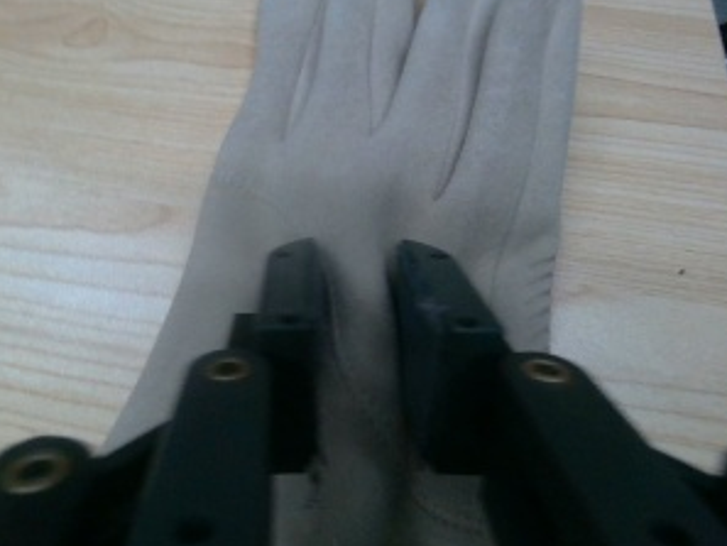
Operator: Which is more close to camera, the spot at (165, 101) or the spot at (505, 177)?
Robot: The spot at (505, 177).
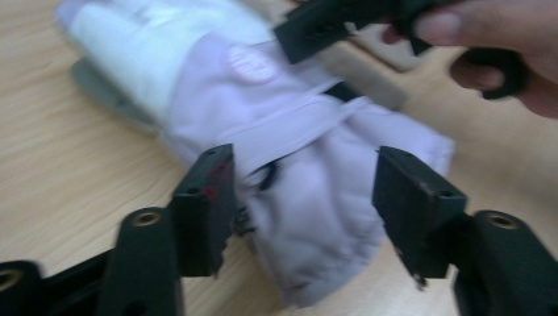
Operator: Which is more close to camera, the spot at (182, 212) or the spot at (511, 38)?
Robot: The spot at (182, 212).
